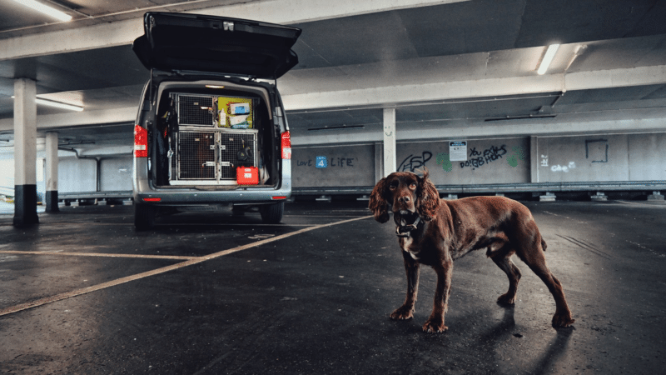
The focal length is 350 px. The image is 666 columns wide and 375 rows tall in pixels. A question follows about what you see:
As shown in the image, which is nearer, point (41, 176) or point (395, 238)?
point (395, 238)

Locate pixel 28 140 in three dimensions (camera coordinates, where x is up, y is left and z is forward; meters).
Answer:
(1.30, 8.40, 9.67)

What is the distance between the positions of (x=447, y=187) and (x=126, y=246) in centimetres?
1850

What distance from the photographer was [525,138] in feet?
73.0

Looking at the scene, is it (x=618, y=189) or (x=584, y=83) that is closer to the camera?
(x=584, y=83)

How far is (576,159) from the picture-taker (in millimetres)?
21672

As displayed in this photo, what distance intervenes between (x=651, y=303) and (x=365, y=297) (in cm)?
182

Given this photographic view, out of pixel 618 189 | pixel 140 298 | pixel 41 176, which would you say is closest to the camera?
pixel 140 298

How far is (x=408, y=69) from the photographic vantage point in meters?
11.0

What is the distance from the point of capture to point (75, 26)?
772 cm

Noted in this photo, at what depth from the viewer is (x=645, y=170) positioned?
68.8 feet

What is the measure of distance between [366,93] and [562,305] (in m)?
12.3

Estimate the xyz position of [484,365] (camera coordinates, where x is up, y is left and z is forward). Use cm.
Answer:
(-75, -64, 149)

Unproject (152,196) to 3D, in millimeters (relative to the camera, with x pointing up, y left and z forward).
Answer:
(-129, 2667, 5184)

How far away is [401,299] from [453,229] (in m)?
0.66

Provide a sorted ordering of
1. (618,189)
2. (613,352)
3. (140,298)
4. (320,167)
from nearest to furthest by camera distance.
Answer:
1. (613,352)
2. (140,298)
3. (618,189)
4. (320,167)

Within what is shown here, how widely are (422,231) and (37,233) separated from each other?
24.6 feet

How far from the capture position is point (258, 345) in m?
1.68

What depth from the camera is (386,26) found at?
7090mm

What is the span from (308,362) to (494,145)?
78.9 ft

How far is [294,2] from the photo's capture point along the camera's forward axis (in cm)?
668

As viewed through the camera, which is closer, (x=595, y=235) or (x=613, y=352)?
(x=613, y=352)

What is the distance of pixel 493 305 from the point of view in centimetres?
225
